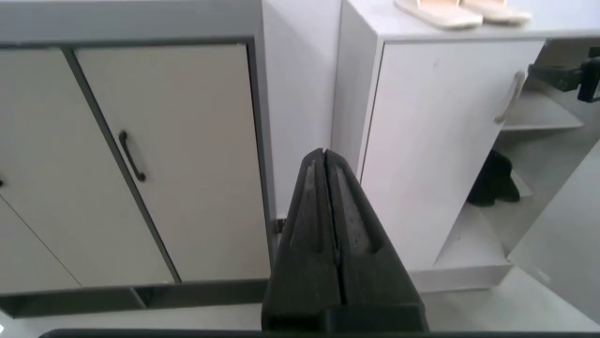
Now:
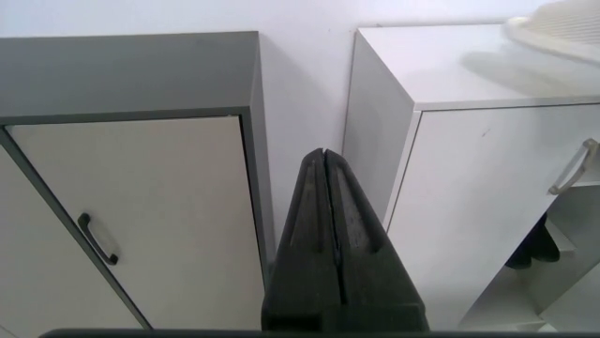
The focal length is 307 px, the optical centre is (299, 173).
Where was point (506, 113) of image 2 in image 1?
[452, 45]
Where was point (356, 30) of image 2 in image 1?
out of view
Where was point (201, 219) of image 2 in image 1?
[214, 138]
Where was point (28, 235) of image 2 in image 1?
[76, 150]
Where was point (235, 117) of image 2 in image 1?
[243, 46]
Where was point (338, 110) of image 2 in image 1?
[329, 70]
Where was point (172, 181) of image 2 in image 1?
[193, 102]
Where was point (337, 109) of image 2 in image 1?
[328, 69]
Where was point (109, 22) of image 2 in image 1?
out of view
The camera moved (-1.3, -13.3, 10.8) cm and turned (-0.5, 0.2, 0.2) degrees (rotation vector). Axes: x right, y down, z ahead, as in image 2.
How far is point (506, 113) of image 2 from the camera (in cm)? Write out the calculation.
Same point in image 1: (452, 45)
Lens distortion: small
Without the rotation = (452, 45) rotated by (0.5, -0.2, -0.2) degrees = (451, 42)
Disparity in y = 42 - 113 = -71 px
Pixels from centre = 42 - 173 = -131 px
Depth = (focal length * move down - pixels from centre * move ahead) / disparity = (307 * (-13.3) - (-131) * 10.8) / (-71) = (-4083.1 - (-1414.8)) / (-71) = -2668.3 / (-71) = 37.6 cm
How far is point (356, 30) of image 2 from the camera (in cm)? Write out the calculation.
Same point in image 1: out of view, so can't triangulate
Depth ≈ 56.8 cm
